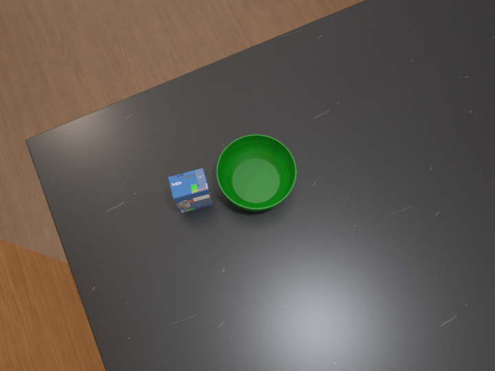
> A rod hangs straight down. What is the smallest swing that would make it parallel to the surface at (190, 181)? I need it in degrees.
90°
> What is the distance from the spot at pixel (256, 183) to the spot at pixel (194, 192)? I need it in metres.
0.11 metres
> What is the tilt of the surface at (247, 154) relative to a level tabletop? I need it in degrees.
44°
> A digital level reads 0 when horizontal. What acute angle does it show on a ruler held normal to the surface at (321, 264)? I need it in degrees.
90°
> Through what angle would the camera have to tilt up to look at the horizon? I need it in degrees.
71°
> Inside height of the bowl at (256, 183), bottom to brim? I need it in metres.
0.04 metres
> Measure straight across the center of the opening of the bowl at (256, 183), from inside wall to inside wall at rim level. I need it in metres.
0.11 metres
